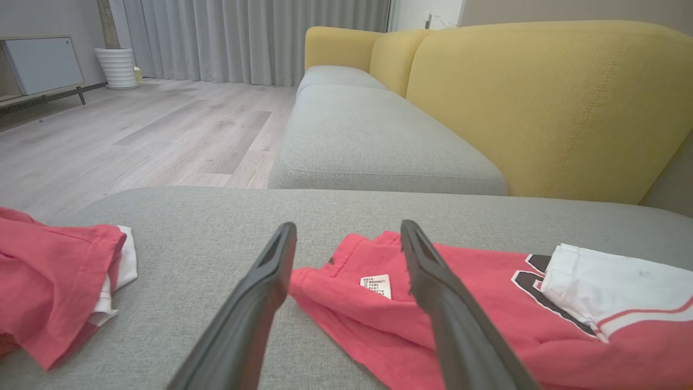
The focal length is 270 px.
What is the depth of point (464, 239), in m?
0.307
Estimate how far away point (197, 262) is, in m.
0.251
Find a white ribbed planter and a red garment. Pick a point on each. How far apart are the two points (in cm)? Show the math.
White ribbed planter: at (116, 58), depth ≈ 248.6 cm
Red garment: at (56, 259), depth ≈ 18.0 cm
Gap across the image ≈ 254.8 cm
Depth gap = 248.6 - 18.0 = 230.6 cm
Distance = √(gap across the image² + depth gap²) = √(254.8² + 230.6²) = 343.7 cm
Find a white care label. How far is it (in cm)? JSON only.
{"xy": [381, 283], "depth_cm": 22.2}
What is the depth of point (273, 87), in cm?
332.6
